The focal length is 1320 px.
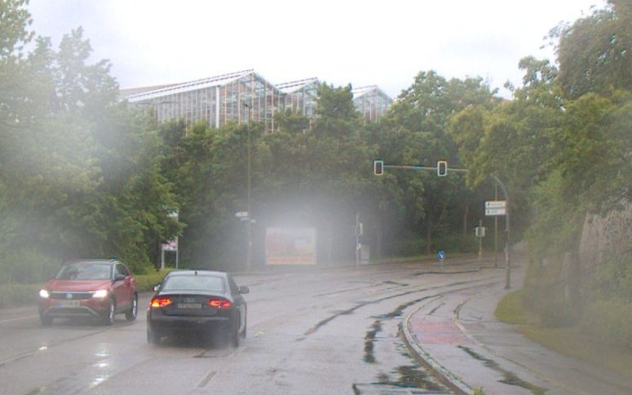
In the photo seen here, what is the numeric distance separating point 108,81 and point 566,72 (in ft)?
97.1

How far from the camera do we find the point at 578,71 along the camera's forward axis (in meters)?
24.4

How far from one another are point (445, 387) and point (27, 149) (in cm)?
2302

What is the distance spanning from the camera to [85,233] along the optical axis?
158 feet

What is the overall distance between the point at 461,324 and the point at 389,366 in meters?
12.1

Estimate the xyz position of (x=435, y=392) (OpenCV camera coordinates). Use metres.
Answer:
(1.52, 2.36, 16.65)

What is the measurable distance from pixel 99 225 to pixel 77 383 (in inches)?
1354

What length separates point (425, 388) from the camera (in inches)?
673

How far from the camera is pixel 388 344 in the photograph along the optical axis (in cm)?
2652

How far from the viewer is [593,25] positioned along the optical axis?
81.0ft

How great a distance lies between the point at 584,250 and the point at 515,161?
1371 centimetres

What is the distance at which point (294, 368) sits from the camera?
19.8 meters

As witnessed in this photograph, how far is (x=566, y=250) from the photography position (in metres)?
35.8

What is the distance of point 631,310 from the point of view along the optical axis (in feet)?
76.4

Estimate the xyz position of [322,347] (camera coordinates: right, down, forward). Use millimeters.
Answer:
(132, 2744, 25269)

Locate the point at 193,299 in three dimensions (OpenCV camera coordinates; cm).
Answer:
(-225, 180, 2413)

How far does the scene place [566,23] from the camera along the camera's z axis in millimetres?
25410

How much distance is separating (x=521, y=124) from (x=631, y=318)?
4.34 metres
